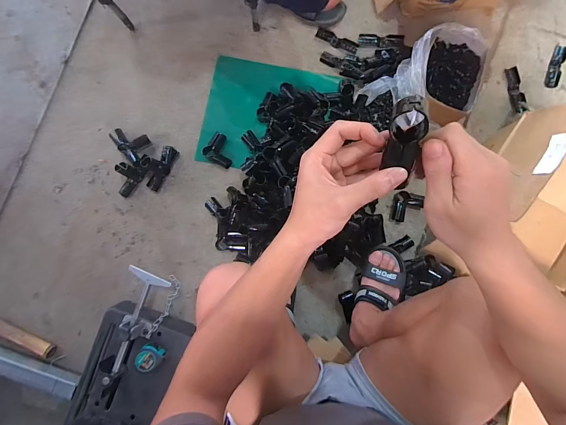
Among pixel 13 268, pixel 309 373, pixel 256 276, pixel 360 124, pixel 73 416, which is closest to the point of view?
pixel 360 124

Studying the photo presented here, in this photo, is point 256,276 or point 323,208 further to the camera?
point 256,276

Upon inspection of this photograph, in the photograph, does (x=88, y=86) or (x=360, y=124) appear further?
(x=88, y=86)

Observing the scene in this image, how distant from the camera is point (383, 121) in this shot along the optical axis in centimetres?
85.0

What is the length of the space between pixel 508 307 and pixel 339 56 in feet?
2.528

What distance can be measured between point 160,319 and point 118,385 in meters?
0.182

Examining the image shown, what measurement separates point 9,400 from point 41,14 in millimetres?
1082

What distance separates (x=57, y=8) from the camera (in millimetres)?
895

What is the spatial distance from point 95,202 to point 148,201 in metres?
0.149

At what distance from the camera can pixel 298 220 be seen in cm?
31.0

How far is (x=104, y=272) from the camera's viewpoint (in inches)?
33.15

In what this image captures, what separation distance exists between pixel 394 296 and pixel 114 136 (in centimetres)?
86.2

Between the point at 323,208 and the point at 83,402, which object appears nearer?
the point at 323,208

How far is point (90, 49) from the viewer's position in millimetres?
891

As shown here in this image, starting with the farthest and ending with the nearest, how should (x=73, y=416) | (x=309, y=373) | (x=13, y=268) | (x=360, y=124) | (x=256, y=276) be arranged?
(x=13, y=268), (x=73, y=416), (x=309, y=373), (x=256, y=276), (x=360, y=124)

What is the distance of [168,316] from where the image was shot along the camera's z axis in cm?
78.0

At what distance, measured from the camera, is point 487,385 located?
376 mm

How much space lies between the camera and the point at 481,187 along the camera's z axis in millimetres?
258

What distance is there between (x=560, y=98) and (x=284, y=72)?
2.542ft

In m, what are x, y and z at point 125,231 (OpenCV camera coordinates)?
(-0.442, 0.053, 0.850)

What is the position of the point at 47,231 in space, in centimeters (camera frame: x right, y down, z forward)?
(-66.0, 5.4, 84.7)

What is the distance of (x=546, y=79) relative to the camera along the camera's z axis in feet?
2.784

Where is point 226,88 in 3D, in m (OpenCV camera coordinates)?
(-0.166, -0.363, 0.886)
